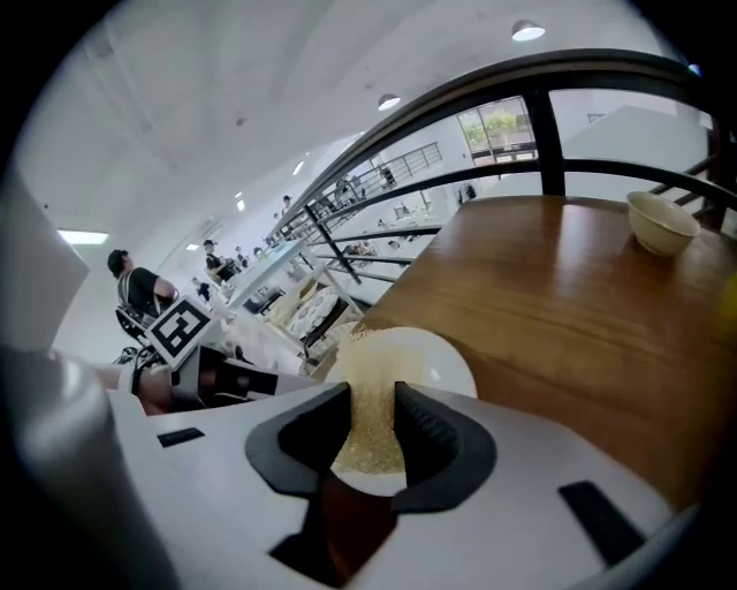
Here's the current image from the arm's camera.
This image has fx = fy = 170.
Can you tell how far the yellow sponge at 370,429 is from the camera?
about 10.1 cm

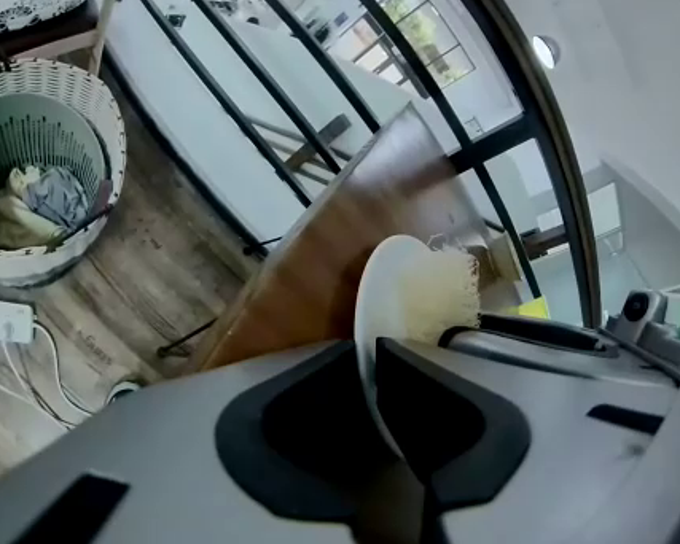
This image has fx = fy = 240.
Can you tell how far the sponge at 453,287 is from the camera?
about 9.5 cm

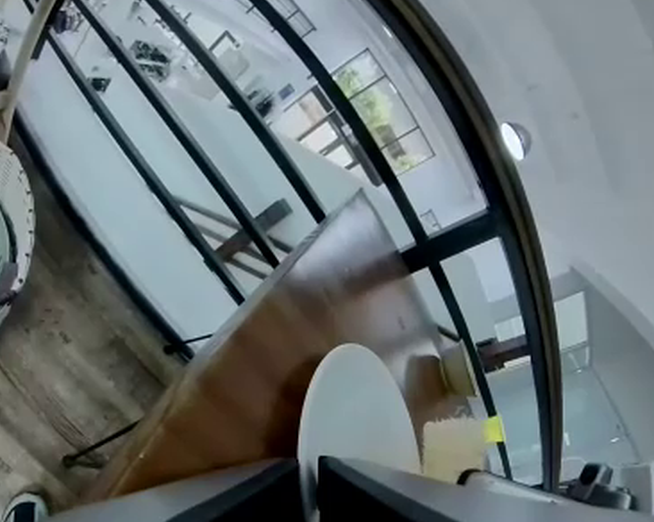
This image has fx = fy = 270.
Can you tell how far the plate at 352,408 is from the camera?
about 13.9 cm

